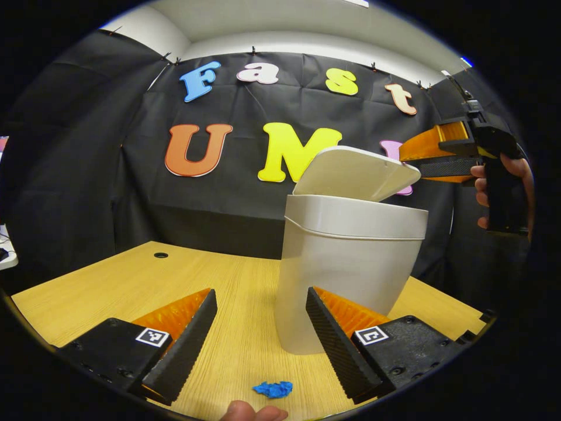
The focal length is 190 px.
Tell me the distance between the camera and the wooden desk at (126, 286). [cm] Answer in JSON.

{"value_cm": 27.7}

distance camera the white garbage bin at (348, 263)
[cm] Answer in JSON.

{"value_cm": 18.4}

Depth estimate for pixel (292, 162), please. [cm] Answer in JSON.

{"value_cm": 72.8}

